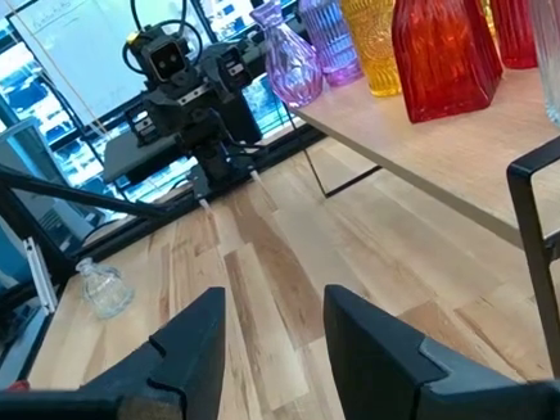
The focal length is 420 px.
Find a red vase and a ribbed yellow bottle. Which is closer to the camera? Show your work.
Red vase: at (450, 66), depth ≈ 26.3 cm
Ribbed yellow bottle: at (366, 21), depth ≈ 33.9 cm
Depths: 26.3 < 33.9
Closer: red vase
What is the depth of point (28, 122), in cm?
185.6
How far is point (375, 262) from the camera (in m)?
0.42
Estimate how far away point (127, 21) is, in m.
2.95
